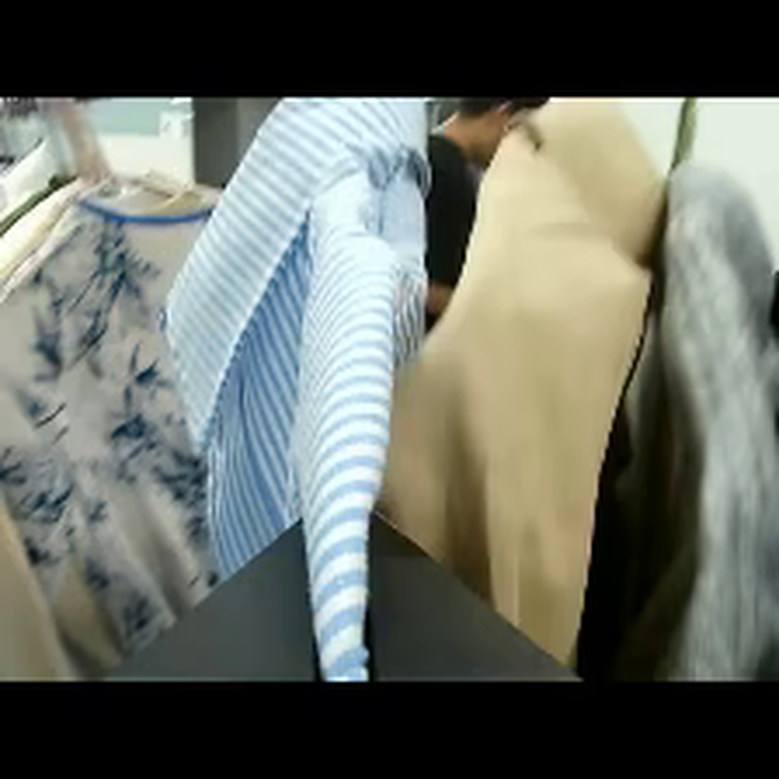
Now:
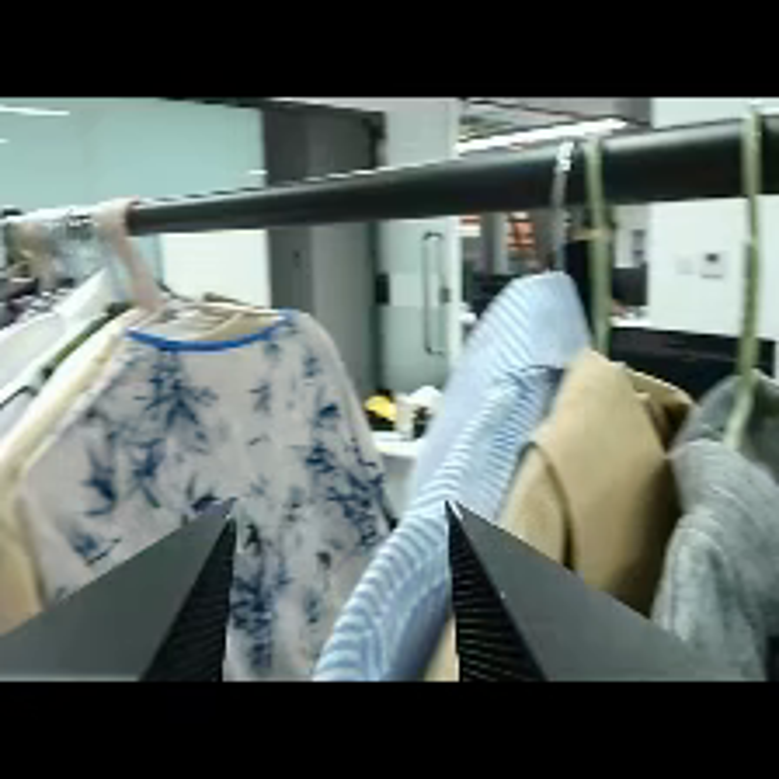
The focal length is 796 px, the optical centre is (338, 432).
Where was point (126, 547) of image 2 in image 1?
[70, 414]
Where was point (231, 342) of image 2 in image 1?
[177, 218]
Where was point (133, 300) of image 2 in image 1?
[76, 173]
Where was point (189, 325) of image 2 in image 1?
[135, 199]
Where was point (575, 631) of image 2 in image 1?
on the gripper
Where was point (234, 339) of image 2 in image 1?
[180, 215]
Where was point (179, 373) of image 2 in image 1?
[124, 245]
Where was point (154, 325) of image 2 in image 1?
[98, 197]
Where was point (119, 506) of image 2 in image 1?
[65, 373]
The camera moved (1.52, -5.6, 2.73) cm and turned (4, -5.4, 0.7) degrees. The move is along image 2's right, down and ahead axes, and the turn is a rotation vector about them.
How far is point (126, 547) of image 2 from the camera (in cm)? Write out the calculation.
In image 1: (70, 414)
Lens distortion: small
Corrected for the turn = (70, 414) rotated by (-4, 5.4, -0.7) degrees = (151, 472)
Parallax in y = 472 - 547 = -75 px
Pixels from centre = 472 - 432 = 40 px
Depth = (focal length * move down - pixels from centre * move ahead) / parallax = (796 * (-5.6) - 40 * 2.73) / (-75) = (-4457.6 - 109.2) / (-75) = -4566.8 / (-75) = 60.9 cm
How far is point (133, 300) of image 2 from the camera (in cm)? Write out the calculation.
In image 1: (76, 173)
Lens distortion: small
Corrected for the turn = (76, 173) rotated by (-4, 5.4, -0.7) degrees = (158, 242)
Parallax in y = 242 - 300 = -58 px
Pixels from centre = 242 - 432 = -190 px
Depth = (focal length * move down - pixels from centre * move ahead) / parallax = (796 * (-5.6) - (-190) * 2.73) / (-58) = (-4457.6 - (-518.7)) / (-58) = -3938.9 / (-58) = 67.9 cm
